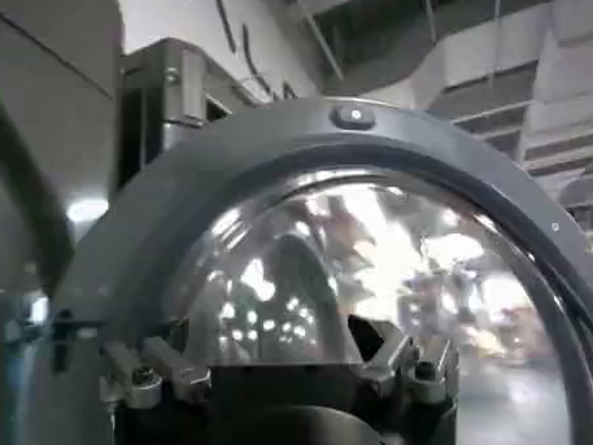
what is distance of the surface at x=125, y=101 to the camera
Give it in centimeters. Close to 53.3 centimeters.
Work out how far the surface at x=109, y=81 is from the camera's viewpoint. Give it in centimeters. Estimated at 46.8 centimeters.
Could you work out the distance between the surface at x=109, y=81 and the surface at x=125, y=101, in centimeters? About 6.6 centimeters apart.
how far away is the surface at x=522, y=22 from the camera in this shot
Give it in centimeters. Maybe 508.2 centimeters.
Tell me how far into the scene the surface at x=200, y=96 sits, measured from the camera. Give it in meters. Its depth is about 0.578 meters.
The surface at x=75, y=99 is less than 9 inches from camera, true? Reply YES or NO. NO
